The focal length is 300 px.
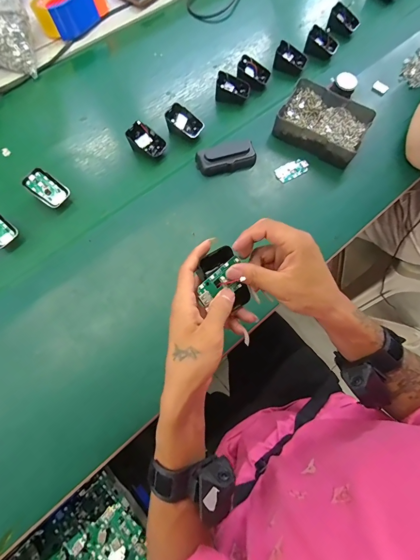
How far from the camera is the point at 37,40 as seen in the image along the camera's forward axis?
669 millimetres

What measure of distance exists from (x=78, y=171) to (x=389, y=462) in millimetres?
614

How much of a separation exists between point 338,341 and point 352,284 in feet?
2.886

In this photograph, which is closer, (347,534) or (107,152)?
(347,534)

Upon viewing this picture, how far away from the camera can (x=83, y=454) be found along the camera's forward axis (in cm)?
41.4

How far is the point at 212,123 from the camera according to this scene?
0.617 m

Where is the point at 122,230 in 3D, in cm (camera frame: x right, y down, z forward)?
(-14.7, -8.3, 50.6)

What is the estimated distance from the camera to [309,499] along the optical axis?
0.931 feet

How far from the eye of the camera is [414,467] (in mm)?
255

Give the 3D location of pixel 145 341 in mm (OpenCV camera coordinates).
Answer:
(-99, 95, 465)

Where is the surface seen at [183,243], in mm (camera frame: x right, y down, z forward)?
(-44, -61, 506)

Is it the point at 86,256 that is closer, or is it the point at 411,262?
the point at 86,256

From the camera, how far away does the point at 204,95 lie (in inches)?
25.05

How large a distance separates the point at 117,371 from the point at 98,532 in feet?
0.814

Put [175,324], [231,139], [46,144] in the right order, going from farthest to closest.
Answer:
[46,144] → [231,139] → [175,324]

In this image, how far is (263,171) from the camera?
0.568m

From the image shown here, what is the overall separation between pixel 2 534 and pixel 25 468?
6.9 centimetres

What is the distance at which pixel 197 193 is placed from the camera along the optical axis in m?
0.544

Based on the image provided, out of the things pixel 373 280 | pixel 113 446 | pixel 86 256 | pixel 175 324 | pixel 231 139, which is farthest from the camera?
pixel 373 280

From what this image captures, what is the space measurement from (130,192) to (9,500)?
0.473 m

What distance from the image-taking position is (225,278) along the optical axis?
12.72 inches

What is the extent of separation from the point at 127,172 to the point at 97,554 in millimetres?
614

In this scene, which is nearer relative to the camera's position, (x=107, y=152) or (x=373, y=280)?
(x=107, y=152)
